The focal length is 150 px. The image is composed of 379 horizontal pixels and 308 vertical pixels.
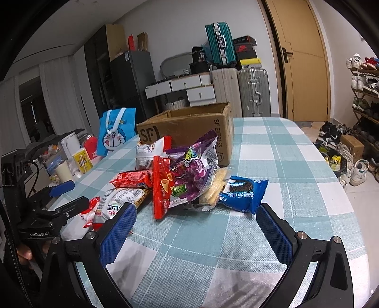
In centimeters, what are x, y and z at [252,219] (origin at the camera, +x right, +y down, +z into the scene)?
(7.1, 7.0, 16.7)

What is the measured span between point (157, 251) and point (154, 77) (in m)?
2.825

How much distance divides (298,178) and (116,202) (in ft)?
0.942

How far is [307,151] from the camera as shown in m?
0.268

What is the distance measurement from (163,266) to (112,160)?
41.2cm

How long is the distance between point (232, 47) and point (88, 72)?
3.120 meters

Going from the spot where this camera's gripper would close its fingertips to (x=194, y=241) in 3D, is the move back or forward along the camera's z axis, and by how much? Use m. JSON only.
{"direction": "forward", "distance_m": 0.028}

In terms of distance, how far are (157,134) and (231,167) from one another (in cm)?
16.4

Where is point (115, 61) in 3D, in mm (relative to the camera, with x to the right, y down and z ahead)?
(-1394, -1758, 1727)

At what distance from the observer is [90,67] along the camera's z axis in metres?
2.068

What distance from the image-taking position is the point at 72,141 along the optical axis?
73.6cm

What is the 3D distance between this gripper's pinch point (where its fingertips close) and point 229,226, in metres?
0.068

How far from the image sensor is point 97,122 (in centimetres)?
274.4

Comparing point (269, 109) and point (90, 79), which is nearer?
point (269, 109)

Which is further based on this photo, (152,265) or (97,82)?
(97,82)

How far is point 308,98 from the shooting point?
5.125ft

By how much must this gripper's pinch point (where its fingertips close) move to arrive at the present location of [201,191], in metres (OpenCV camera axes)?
(0.005, -0.005, 0.039)

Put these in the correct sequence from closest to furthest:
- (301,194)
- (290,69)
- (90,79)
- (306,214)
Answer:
(306,214) → (301,194) → (290,69) → (90,79)

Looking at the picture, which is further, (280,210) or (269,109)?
(269,109)

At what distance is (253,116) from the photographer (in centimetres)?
161.9

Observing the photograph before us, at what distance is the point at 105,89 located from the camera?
89.76 inches

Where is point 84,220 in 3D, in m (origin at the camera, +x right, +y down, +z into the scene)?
(-0.214, 0.107, 0.202)

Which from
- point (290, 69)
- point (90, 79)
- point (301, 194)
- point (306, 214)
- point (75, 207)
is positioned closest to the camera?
point (75, 207)

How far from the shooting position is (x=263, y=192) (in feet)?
0.578

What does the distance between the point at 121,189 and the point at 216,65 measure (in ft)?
6.066

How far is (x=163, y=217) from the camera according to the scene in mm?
198

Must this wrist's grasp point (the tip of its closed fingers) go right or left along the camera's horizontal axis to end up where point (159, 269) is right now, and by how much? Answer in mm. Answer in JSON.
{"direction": "left", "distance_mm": 42}
